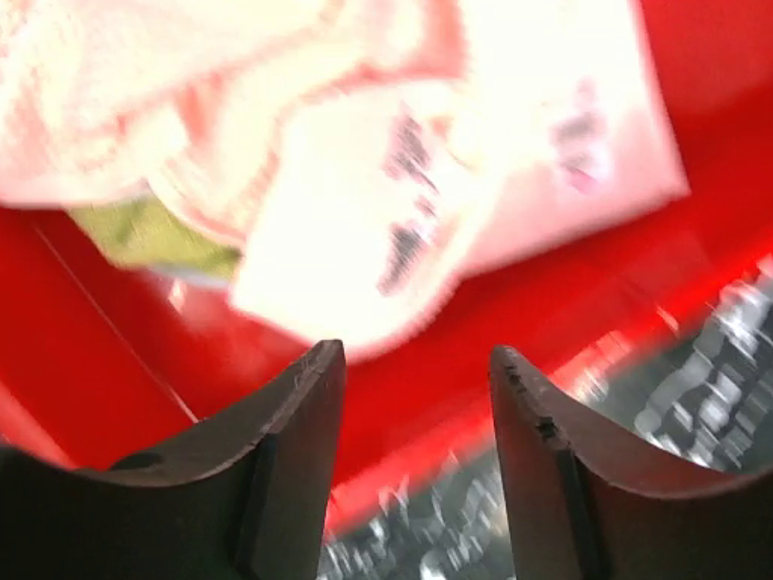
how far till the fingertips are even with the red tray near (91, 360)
44 mm
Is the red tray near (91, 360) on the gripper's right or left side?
left
